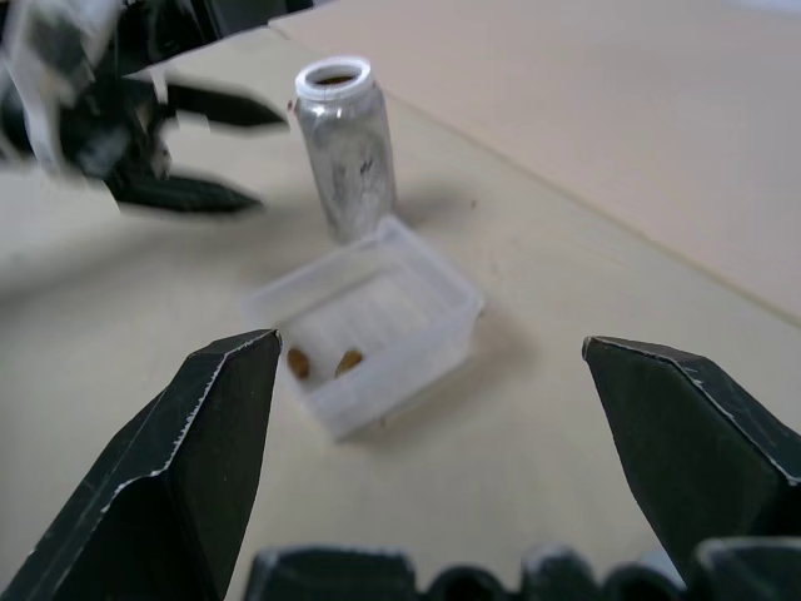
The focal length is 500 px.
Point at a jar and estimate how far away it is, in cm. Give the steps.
Location: (346, 148)
Opposite edges: (325, 58), (375, 228)
Size in pixels = sqrt((375 - 325)^2 + (228 - 58)^2) = 177 px
True size ≈ 11.0 cm
Distance from the camera = focal length * true size / size in pixels = 500 * 11.0 / 177 = 31.1 cm
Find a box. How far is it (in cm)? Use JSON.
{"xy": [364, 319], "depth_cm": 28.8}
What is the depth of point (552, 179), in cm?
35.6
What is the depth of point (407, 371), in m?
0.25
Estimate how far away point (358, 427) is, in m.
0.24
